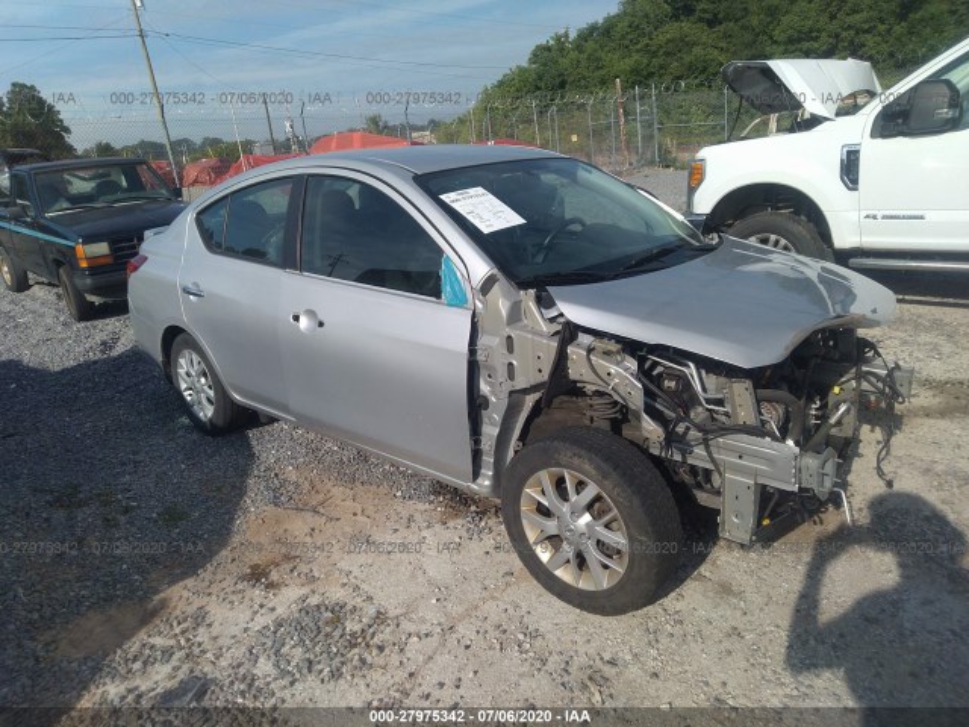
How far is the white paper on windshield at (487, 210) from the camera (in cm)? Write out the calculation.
Edges: (439, 197), (526, 223)
Physical span ≈ 40.9 cm
Span in the image = √((526 - 439)² + (223 - 197)²) = 91 px
Focal length ≈ 760 px
Depth = focal length × physical span / span in the image = 760 × 40.9 / 91 = 341.6 cm
